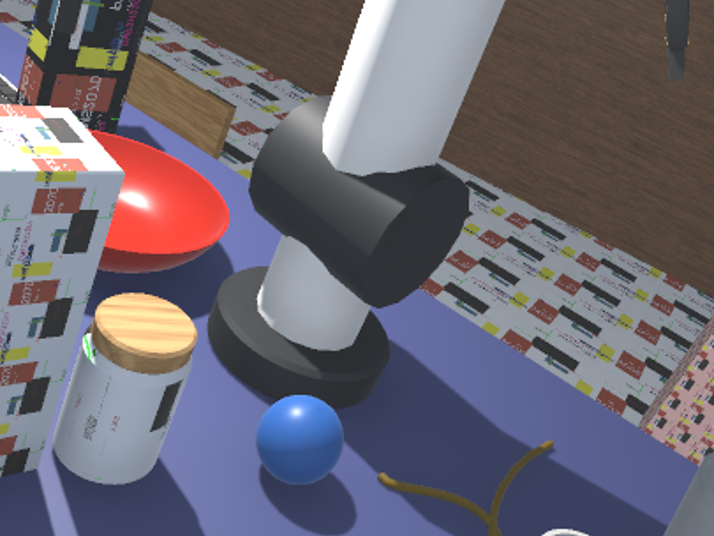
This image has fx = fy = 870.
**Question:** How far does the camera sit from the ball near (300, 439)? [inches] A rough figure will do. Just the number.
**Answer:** 21

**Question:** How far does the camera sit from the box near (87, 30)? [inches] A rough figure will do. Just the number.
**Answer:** 30

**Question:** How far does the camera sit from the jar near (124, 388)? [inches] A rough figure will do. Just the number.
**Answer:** 18

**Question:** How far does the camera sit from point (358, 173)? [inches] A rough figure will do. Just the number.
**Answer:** 23

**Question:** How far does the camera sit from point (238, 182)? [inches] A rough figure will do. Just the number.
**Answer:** 36

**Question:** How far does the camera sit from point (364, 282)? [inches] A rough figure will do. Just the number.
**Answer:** 23

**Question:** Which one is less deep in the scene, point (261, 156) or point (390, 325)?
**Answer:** point (261, 156)

